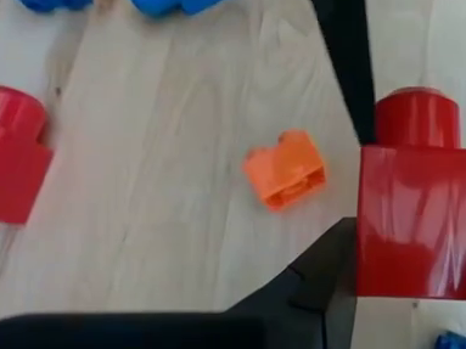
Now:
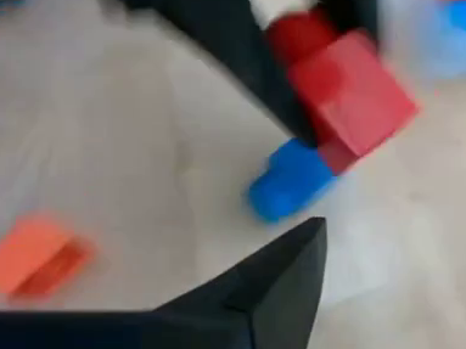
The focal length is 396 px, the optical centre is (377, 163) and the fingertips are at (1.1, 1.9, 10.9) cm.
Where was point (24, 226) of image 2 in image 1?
[293, 140]
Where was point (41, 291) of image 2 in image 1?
[281, 203]
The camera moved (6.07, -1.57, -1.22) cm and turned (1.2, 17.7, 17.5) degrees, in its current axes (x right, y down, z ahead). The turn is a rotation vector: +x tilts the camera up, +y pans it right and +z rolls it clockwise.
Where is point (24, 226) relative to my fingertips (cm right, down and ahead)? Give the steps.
In image 1: (293, 140)
Lens distortion: small
Corrected for the turn = (293, 140) rotated by (-1.2, -17.7, -17.5) degrees = (151, 196)
Shift in x = 151 - 24 = 127 px
Pixels from centre = 151 - 377 = -226 px
Depth = (focal length * move right - pixels from centre * move ahead) / shift = (396 * 6.07 - (-226) * (-1.22)) / 127 = (2403.72 - 275.72) / 127 = 2128 / 127 = 16.8 cm
Right of the camera: about -15.2 cm
Down from the camera: about 2.7 cm
Offset = (right, down, depth) - fingertips = (-15.2, 2.7, 16.8) - (1.1, 1.9, 10.9) = (-16.3, 0.8, 5.9) cm
Between the fingers? no
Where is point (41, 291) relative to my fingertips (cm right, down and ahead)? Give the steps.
In image 1: (281, 203)
Lens distortion: small
Corrected for the turn = (281, 203) rotated by (-1.2, -17.7, -17.5) degrees = (159, 268)
Shift in x = 159 - 41 = 118 px
Pixels from centre = 159 - 377 = -218 px
Depth = (focal length * move right - pixels from centre * move ahead) / shift = (396 * 6.07 - (-218) * (-1.22)) / 118 = (2403.72 - 265.96) / 118 = 2137.76 / 118 = 18.1 cm
Right of the camera: about -15.6 cm
Down from the camera: about 5.9 cm
Offset = (right, down, depth) - fingertips = (-15.6, 5.9, 18.1) - (1.1, 1.9, 10.9) = (-16.7, 4.0, 7.2) cm
Between the fingers? no
